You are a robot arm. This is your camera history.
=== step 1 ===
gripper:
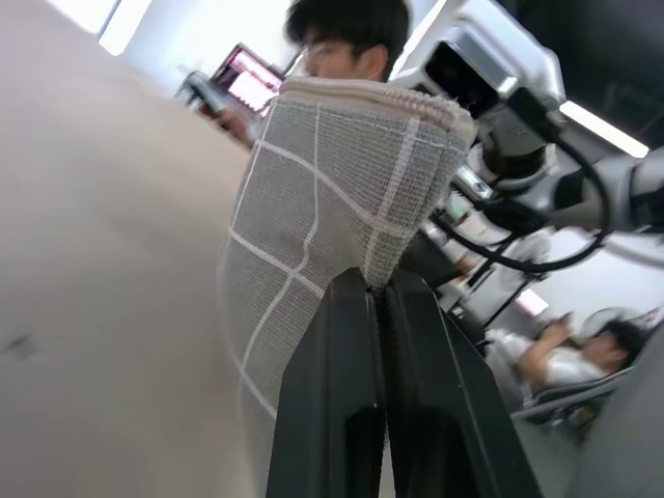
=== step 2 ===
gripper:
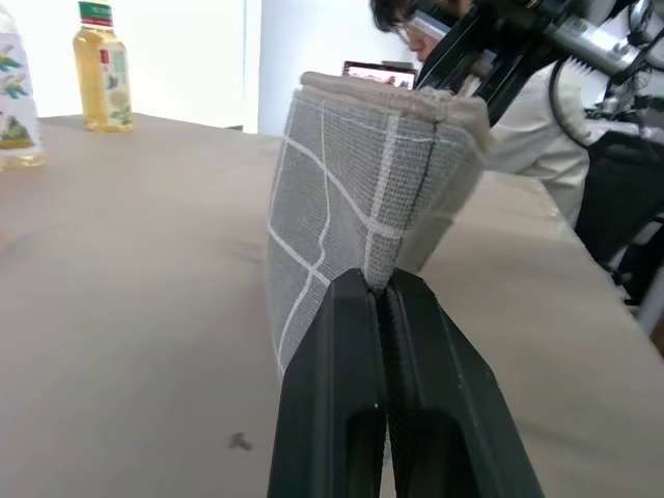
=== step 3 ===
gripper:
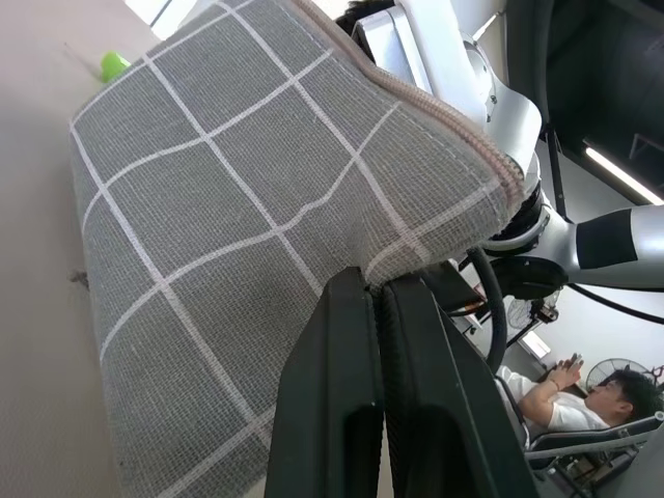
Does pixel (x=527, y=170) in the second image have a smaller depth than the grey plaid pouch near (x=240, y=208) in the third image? no
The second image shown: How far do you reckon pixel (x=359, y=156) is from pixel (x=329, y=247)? 39 millimeters
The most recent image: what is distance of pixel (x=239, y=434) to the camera 92 millimeters
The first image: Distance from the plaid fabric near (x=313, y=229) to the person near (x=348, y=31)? 842 millimeters
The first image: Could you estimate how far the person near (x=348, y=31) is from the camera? 835 millimeters
